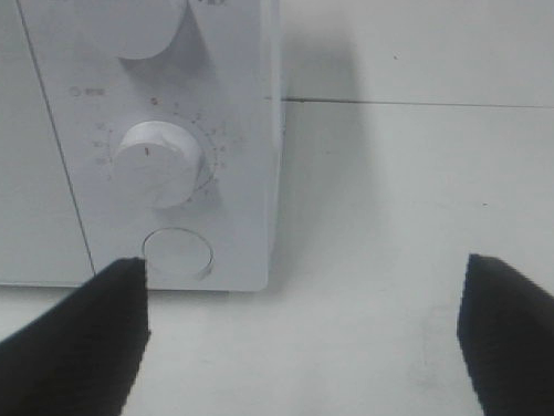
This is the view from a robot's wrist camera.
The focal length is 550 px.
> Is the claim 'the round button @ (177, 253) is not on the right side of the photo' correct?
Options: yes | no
yes
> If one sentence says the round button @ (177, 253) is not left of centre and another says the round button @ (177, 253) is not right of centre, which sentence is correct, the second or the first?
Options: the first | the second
the second
